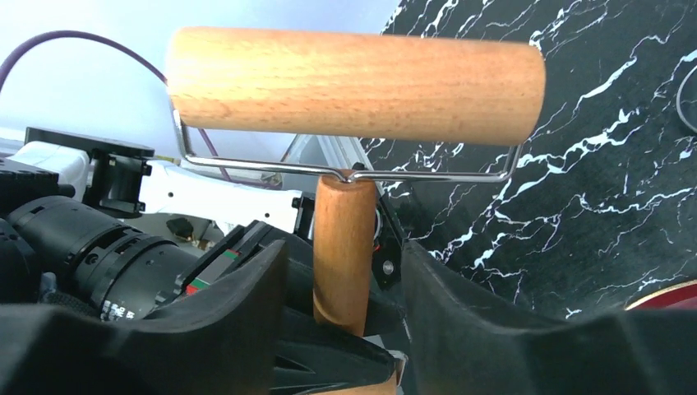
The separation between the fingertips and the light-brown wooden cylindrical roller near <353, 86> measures 7.2 centimeters.
